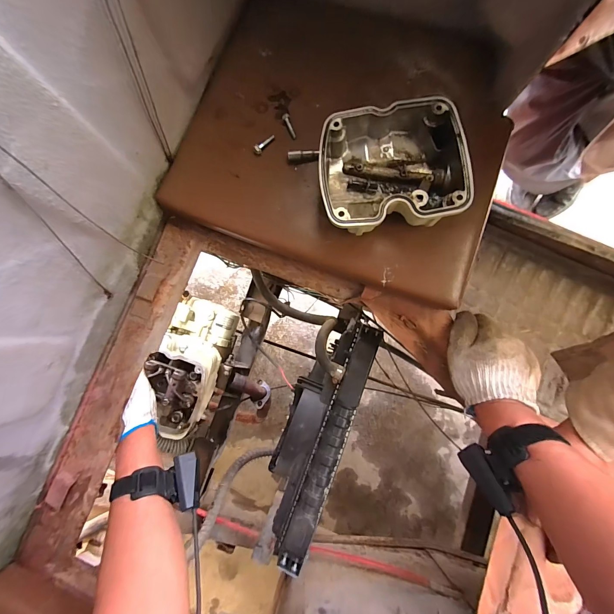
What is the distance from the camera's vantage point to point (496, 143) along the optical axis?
1.277 ft

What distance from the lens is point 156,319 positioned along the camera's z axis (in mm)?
422

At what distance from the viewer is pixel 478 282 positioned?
0.76m

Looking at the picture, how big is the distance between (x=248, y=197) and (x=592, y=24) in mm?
513

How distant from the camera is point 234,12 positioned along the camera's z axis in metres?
0.40

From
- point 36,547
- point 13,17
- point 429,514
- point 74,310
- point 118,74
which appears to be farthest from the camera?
point 429,514

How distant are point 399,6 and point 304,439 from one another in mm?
675

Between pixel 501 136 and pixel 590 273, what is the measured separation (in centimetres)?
56.3

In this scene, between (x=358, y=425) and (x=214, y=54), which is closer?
(x=214, y=54)

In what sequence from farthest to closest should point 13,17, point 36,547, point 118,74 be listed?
point 36,547
point 118,74
point 13,17

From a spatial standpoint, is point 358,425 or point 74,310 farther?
point 358,425

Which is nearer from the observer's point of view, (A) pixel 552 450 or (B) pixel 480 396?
(A) pixel 552 450

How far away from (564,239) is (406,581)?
2.425 feet

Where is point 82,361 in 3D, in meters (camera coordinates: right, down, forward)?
(-0.303, 0.073, 0.381)

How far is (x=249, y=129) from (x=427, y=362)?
16.30 inches

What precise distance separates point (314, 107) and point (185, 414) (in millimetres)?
569

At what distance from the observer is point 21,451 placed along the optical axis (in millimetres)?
339

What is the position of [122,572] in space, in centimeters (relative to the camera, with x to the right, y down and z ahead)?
(-19.8, 28.3, 30.9)

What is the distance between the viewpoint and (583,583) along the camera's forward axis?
23.9 cm

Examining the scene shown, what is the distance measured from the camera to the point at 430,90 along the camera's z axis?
0.40m

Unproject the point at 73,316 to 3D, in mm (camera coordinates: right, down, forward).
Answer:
(-281, 11, 338)

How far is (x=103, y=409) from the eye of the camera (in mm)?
404

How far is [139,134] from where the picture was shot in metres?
0.33
